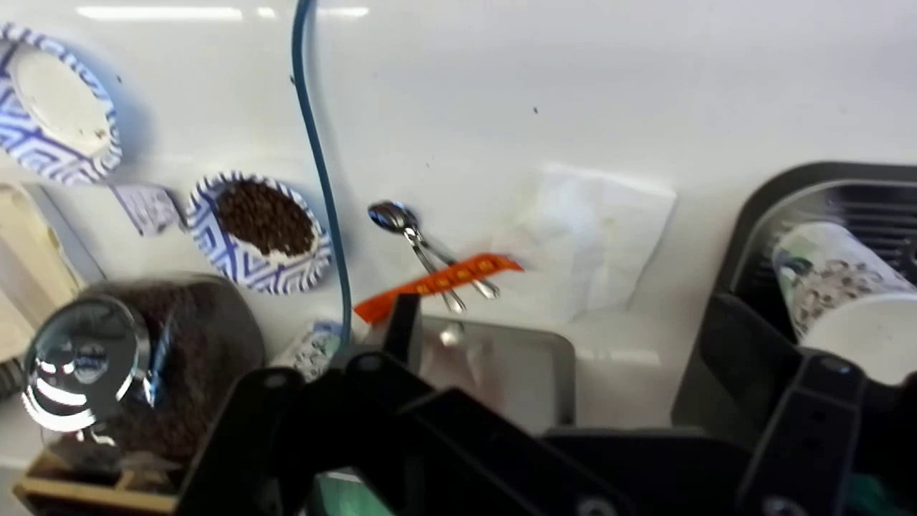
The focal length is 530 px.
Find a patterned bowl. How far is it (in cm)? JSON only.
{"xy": [248, 264], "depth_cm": 58.4}
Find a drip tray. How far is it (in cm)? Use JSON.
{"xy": [852, 190], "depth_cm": 41.8}
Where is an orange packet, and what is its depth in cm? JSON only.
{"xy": [445, 284], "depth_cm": 55.7}
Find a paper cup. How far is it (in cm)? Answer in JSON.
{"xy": [823, 279], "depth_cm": 36.8}
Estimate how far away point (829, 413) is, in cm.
9.2
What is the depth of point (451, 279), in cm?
54.9
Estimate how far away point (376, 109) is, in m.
0.474
